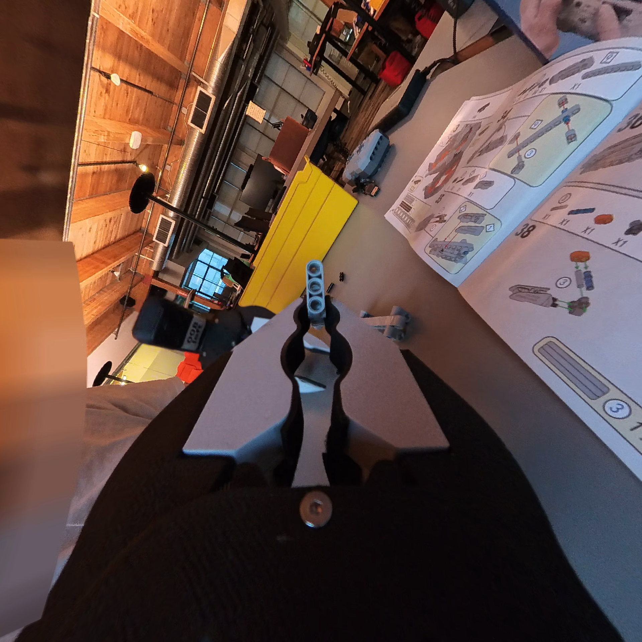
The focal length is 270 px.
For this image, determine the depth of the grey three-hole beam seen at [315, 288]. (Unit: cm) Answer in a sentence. From where the picture was taken, the grey three-hole beam seen at [315, 288] is about 11.8 cm away.
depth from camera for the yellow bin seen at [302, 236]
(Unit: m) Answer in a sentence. Relative to the camera, the yellow bin seen at [302, 236] sits at a depth of 0.466 m.
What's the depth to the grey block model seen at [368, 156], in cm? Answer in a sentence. From where the picture was taken, the grey block model seen at [368, 156] is about 40.5 cm away.
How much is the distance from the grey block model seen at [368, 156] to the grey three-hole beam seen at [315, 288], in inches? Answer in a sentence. The actual distance between the grey block model seen at [368, 156] and the grey three-hole beam seen at [315, 288] is close to 14.9 in.
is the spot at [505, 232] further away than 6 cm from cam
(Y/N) Y
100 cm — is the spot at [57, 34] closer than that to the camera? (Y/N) N
